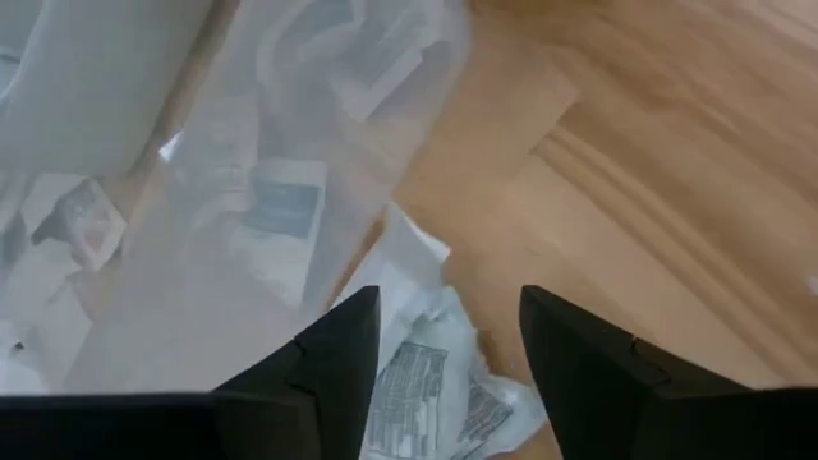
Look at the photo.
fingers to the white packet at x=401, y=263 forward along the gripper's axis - 1.3 in
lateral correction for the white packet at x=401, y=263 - Left
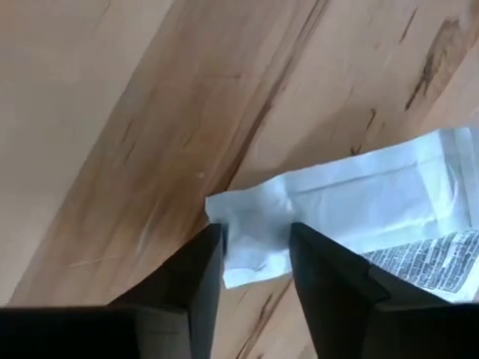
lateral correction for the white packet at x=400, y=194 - Right
